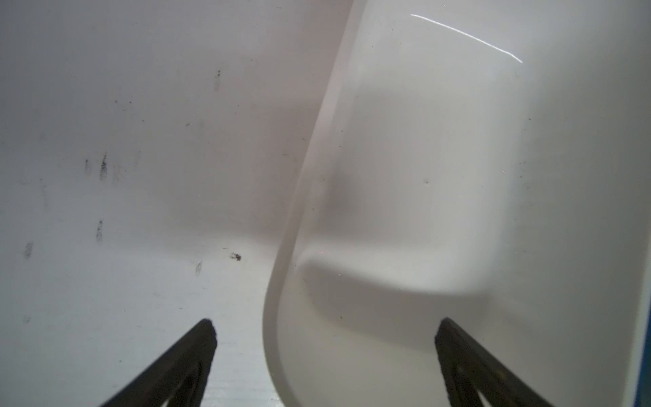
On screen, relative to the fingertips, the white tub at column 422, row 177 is higher.
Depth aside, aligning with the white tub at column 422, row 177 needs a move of 70 mm to the right and 29 mm up.
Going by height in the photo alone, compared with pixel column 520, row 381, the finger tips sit higher.
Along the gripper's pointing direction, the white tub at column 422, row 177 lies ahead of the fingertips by 85 mm.
